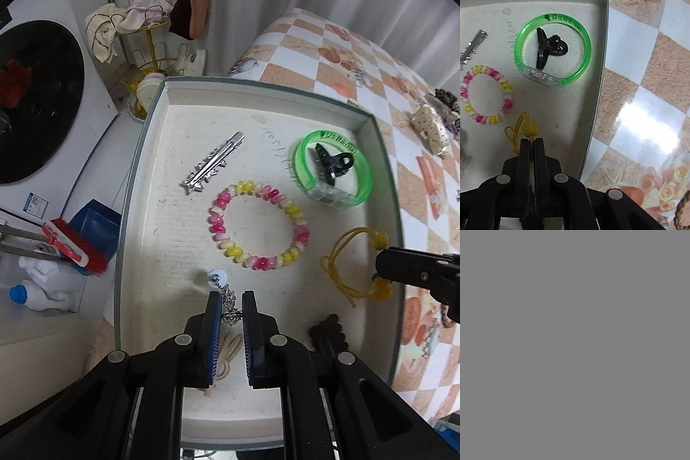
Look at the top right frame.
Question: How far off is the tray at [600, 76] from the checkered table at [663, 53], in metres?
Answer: 0.08 metres

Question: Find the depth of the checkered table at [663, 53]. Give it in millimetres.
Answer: 165 millimetres

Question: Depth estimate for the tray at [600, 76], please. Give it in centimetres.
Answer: 15 centimetres

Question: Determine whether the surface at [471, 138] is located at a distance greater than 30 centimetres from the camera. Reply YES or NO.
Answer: NO

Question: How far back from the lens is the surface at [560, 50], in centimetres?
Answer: 16 centimetres

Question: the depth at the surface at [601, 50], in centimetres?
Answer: 17 centimetres

